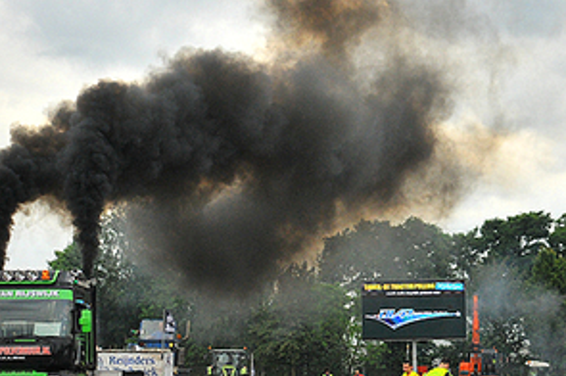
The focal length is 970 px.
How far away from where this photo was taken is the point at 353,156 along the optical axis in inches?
1504

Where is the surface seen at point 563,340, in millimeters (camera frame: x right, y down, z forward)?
(20860, 11348, 71150)

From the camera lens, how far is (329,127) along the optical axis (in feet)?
123

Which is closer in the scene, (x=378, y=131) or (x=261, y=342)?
(x=378, y=131)

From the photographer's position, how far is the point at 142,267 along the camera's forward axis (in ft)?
261

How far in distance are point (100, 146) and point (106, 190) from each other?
1.44m

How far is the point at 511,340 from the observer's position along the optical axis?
72.0 meters

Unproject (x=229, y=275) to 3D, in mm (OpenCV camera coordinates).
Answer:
(-2221, 3633, 40478)

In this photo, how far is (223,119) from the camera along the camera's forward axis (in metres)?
36.0

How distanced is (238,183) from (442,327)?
1306 cm

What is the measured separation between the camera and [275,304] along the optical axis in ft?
261

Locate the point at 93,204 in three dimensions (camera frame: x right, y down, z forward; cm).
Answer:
(-609, 54, 3167)

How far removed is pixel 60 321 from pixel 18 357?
1265 mm

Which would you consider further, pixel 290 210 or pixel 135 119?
pixel 290 210

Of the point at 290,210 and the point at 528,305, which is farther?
the point at 528,305

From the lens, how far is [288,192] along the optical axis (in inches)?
1529

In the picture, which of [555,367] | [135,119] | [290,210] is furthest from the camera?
[555,367]

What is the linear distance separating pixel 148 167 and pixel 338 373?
154ft

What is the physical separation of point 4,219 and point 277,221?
11.8 meters

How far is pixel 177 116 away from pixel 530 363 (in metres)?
35.9

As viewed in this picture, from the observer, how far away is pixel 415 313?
45000mm

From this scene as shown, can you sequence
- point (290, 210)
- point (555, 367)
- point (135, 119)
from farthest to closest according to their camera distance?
1. point (555, 367)
2. point (290, 210)
3. point (135, 119)

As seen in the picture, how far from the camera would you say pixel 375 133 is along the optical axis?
38.0 metres
